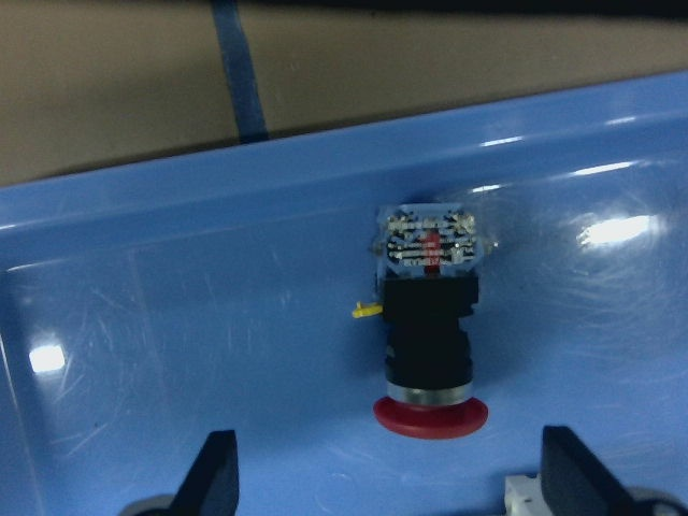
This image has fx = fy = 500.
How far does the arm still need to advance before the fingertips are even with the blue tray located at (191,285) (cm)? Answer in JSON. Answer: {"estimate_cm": 3.1}
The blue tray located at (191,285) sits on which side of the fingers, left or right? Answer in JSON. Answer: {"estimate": "left"}
